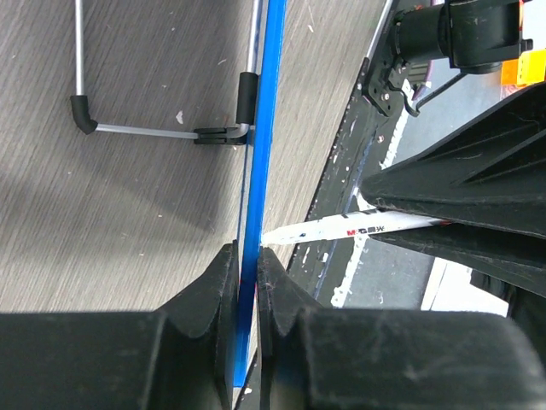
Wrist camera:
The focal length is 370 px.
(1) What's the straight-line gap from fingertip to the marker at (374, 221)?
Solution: Looks like 54 millimeters.
